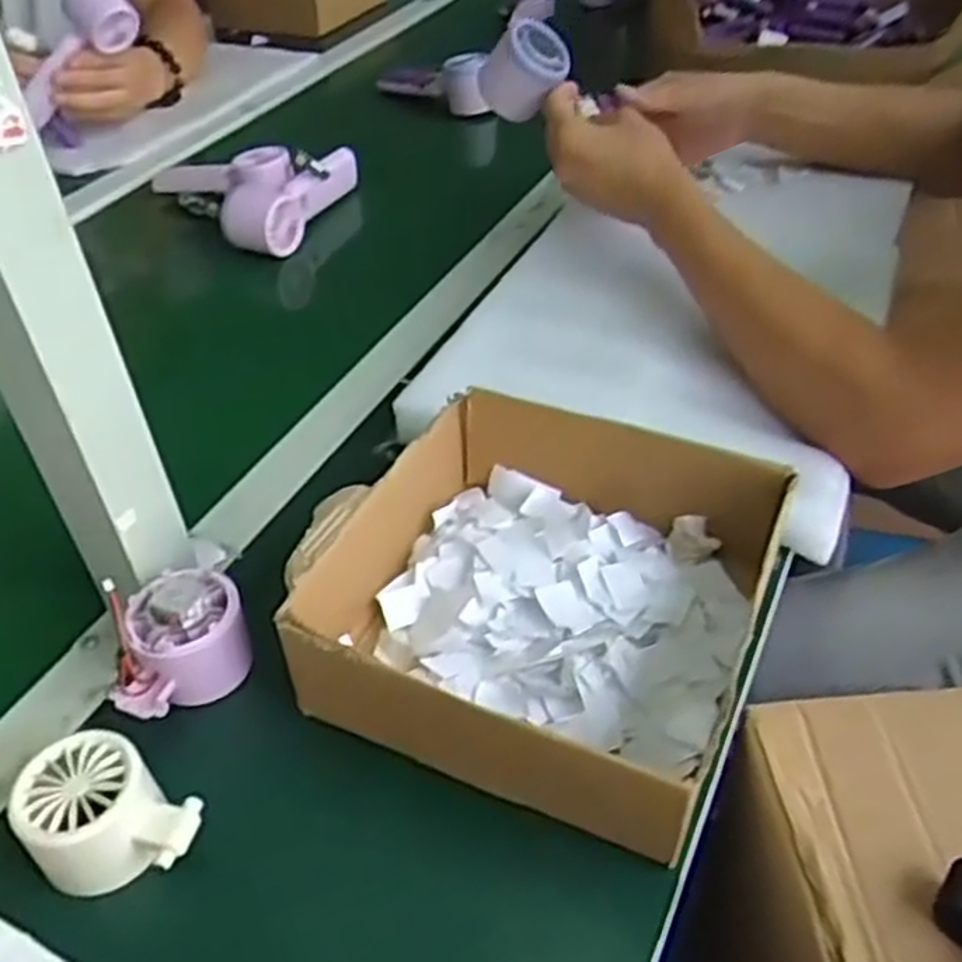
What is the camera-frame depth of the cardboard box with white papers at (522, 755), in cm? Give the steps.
Opposite edges: (275, 627), (709, 768)
True span across the view ≈ 24.1 cm
Apparent span = √((709 − 275)² + (768 − 627)²) = 456 px
Focal length ≈ 920 px
Distance = focal length × true span ÷ apparent span = 920 × 24.1 ÷ 456 = 48.6 cm
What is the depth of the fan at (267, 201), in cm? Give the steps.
Opposite edges: (151, 186), (357, 186)
True span across the view ≈ 19.3 cm
Apparent span = 357 − 151 = 206 px
Distance = focal length × true span ÷ apparent span = 920 × 19.3 ÷ 206 = 86.2 cm
